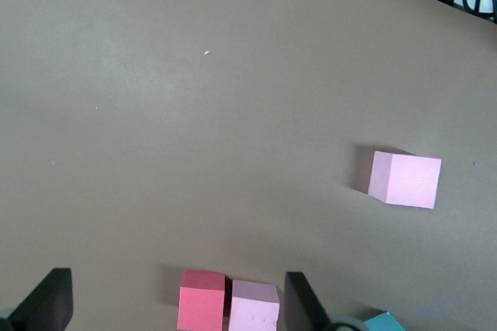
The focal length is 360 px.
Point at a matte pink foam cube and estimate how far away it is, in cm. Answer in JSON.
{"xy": [405, 180], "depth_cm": 44.8}
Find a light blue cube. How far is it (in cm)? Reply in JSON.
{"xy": [383, 326], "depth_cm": 49.4}
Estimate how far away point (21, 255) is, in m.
0.560
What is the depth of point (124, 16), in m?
0.525
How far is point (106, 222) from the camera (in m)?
0.545
